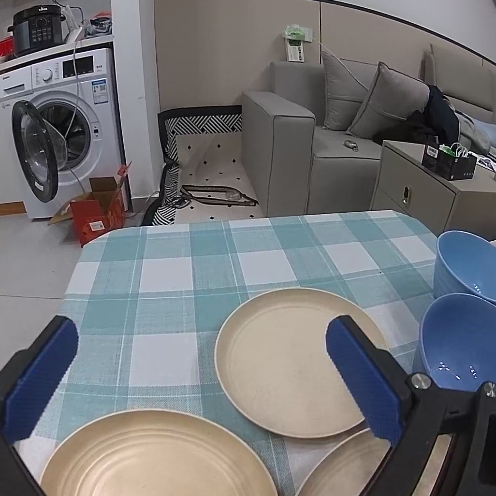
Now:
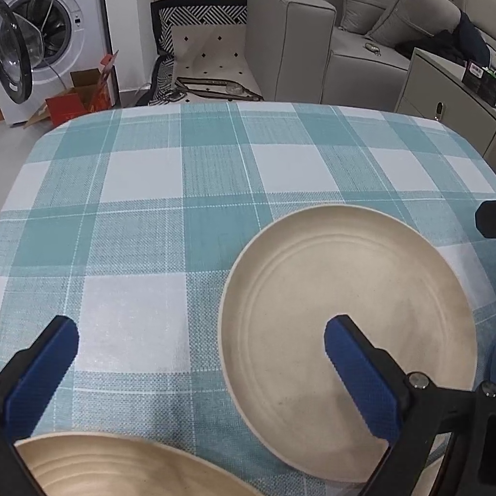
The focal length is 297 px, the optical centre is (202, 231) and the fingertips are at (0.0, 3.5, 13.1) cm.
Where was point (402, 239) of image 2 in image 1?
[337, 306]
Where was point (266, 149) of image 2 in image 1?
[248, 256]
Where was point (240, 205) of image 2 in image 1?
[230, 293]
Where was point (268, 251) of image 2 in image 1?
[245, 317]
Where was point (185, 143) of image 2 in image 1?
[193, 254]
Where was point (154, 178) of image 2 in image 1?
[174, 277]
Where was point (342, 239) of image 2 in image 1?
[294, 308]
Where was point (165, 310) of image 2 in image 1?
[183, 353]
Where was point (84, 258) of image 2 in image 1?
[132, 325]
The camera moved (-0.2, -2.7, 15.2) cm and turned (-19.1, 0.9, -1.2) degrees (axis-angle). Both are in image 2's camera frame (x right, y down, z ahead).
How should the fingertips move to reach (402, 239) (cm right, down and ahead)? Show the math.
In image 1: (337, 306)
Lens distortion: too large to triangulate
Depth by eye ≈ 20.5 cm
Right of the camera ≈ 16.5 cm
Down from the camera ≈ 0.6 cm
Offset = (right, down, depth) − fingertips = (16.5, 0.6, 20.5) − (0.0, 3.5, 13.1) = (16.5, -2.9, 7.4) cm
Between the fingers? no
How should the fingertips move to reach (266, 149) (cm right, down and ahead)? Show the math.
In image 1: (248, 256)
Lens distortion: too large to triangulate
Depth by eye ≈ 30.5 cm
Right of the camera ≈ 6.9 cm
Down from the camera ≈ -8.8 cm
Offset = (right, down, depth) − fingertips = (6.9, -8.8, 30.5) − (0.0, 3.5, 13.1) = (6.9, -12.3, 17.4) cm
Between the fingers? no
